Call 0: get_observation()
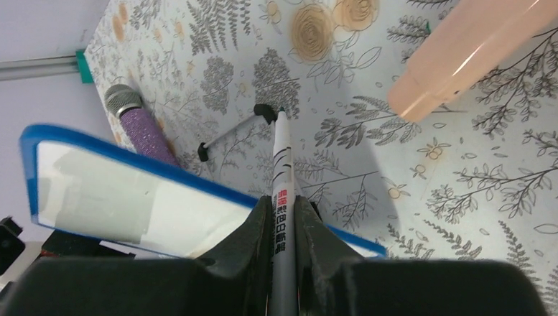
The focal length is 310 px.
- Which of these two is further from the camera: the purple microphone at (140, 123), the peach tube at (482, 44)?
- The purple microphone is the farther one.
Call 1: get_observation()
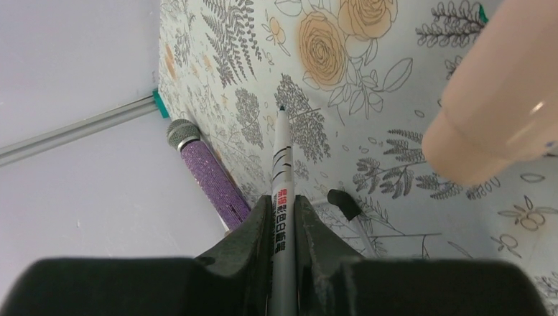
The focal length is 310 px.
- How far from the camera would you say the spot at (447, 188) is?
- Looks like 130 millimetres.
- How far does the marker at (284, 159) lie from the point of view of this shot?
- About 148 millimetres from the camera.
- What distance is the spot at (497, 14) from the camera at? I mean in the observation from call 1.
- Estimated at 71 millimetres.
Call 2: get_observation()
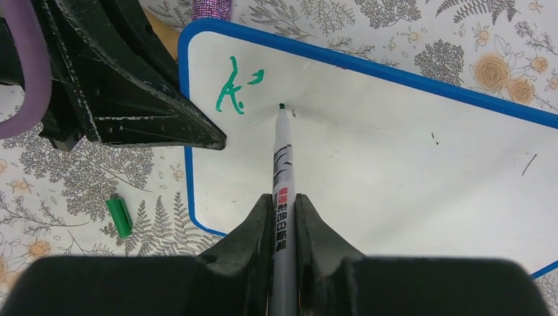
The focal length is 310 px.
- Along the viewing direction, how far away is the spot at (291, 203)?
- About 130 millimetres.
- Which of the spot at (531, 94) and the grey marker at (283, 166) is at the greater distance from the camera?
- The spot at (531, 94) is the more distant one.
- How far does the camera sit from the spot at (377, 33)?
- Estimated at 336 millimetres.
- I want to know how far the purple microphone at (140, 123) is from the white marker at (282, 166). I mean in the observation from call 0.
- Approximately 378 millimetres.
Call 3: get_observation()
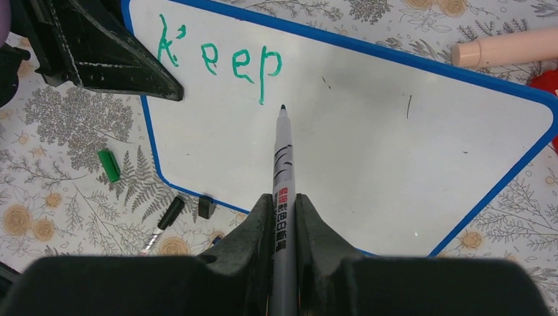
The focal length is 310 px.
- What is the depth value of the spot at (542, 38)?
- About 314 millimetres from the camera.
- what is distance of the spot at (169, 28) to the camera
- It's about 224 millimetres away.
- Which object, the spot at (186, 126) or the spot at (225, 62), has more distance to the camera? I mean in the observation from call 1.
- I'd go with the spot at (186, 126).
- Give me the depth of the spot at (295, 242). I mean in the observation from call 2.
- That's 112 millimetres.
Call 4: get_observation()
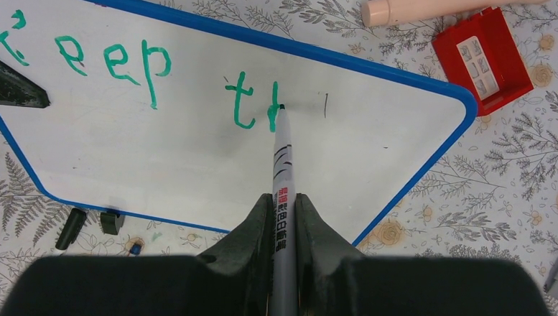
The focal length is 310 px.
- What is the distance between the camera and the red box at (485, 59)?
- Estimated at 354 millimetres.
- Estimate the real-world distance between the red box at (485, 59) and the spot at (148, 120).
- About 370 millimetres.
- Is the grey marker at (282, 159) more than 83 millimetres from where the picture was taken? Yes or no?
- yes
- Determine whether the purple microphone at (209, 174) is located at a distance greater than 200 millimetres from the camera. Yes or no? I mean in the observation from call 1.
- yes
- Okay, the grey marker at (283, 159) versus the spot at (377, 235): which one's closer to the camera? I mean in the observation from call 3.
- The grey marker at (283, 159) is closest.
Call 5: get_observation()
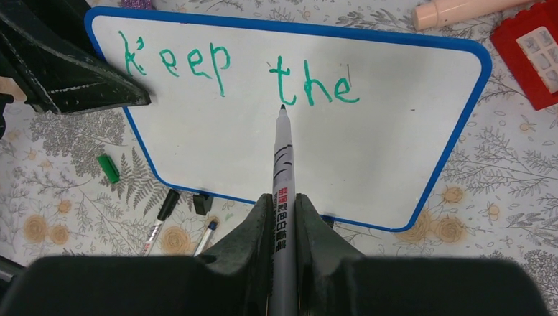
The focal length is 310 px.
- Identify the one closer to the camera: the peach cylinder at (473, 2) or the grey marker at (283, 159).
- It looks like the grey marker is nearer.
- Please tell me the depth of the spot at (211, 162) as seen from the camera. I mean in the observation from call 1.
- About 452 millimetres from the camera.
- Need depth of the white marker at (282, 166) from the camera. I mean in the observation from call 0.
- I'd say 144 millimetres.
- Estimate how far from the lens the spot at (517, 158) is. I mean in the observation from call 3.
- Its depth is about 196 millimetres.
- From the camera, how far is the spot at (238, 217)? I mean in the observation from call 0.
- That's 156 millimetres.
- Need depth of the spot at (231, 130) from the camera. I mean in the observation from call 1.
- The spot at (231, 130) sits about 353 millimetres away.
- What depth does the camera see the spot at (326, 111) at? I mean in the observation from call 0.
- The depth is 234 millimetres.
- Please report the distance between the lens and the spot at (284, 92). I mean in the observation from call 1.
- Roughly 215 millimetres.
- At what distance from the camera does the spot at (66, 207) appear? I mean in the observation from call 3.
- It's about 395 millimetres away.
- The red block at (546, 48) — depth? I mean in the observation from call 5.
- I'd say 334 millimetres.
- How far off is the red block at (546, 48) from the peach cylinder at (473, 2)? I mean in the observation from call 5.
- They're about 97 millimetres apart.
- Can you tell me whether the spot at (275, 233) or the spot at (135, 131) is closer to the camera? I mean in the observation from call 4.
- Going with the spot at (275, 233).
